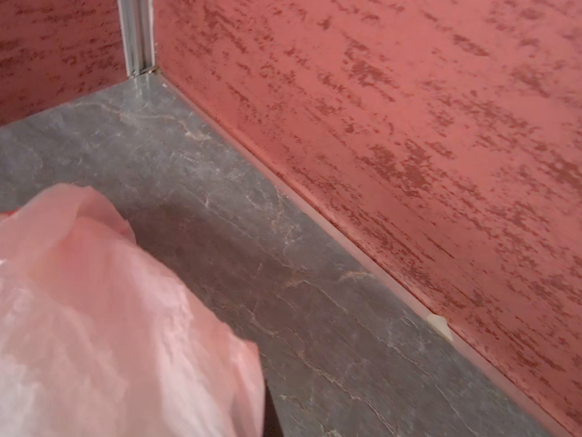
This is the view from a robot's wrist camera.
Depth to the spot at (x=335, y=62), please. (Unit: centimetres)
Maybe 32.6 cm.

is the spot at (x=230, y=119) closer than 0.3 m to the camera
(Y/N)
N

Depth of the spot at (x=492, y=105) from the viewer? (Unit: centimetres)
Looks like 26.9 cm.

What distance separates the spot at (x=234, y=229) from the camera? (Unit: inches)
14.6 in or so.

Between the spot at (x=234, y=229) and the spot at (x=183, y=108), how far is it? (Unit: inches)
The distance is about 8.4 in.

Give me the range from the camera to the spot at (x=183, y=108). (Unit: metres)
Around 0.459 m.

